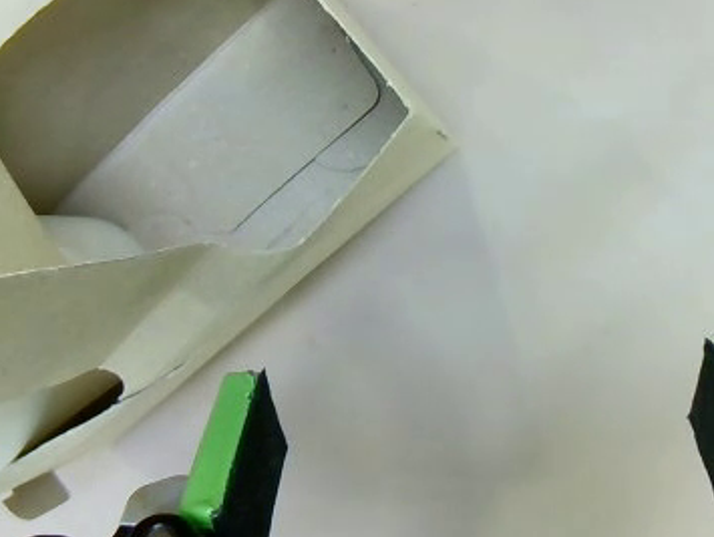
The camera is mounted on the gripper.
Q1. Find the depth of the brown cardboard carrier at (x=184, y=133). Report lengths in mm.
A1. About 264 millimetres

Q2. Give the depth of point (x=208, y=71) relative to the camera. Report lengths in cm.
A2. About 26.0 centimetres

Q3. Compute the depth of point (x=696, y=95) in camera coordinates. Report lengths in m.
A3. About 0.216 metres

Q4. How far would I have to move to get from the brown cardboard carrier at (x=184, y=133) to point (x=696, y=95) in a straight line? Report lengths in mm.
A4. About 183 millimetres

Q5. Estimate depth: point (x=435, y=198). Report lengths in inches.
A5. About 9.5 inches

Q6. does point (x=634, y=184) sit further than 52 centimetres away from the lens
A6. No

